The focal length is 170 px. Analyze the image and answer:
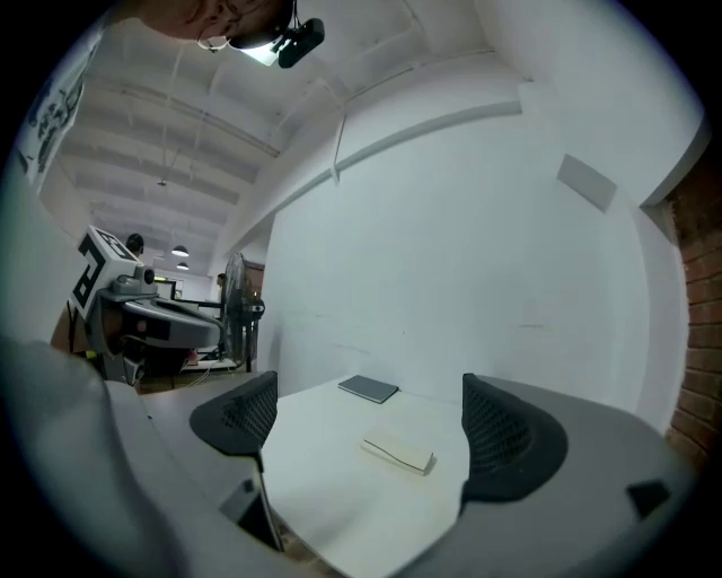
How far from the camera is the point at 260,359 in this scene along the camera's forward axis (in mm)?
1605

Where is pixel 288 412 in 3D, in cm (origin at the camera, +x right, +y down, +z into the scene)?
(-24.4, 40.2, 46.4)

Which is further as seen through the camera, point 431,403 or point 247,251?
point 247,251

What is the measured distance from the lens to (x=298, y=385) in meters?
1.141

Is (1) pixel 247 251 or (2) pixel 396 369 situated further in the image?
(1) pixel 247 251

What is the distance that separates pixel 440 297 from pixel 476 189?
20.16 inches

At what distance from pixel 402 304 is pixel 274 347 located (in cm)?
127.0

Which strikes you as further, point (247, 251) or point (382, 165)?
point (247, 251)

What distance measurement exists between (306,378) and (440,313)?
0.989m

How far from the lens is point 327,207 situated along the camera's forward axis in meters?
1.214

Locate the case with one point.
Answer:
[397, 453]

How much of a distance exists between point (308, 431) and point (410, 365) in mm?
471

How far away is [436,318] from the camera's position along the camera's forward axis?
655 millimetres

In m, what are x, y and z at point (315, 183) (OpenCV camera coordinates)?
(-0.431, -0.967, 1.376)

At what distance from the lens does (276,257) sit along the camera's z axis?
1.615m

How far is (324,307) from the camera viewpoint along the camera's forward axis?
1.063 metres

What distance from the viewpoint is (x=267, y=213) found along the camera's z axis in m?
1.901

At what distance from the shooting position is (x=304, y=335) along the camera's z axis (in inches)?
45.56
